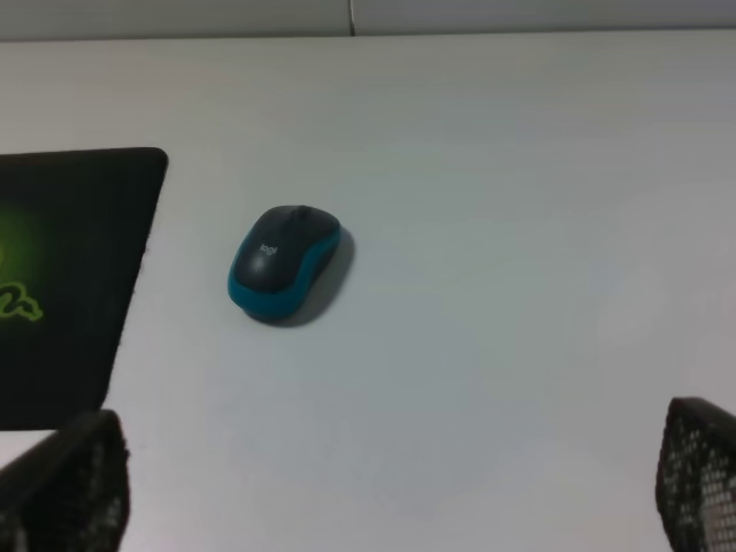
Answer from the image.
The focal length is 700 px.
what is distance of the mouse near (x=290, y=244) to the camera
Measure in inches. 18.1in
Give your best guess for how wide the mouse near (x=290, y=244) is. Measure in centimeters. 5.5cm
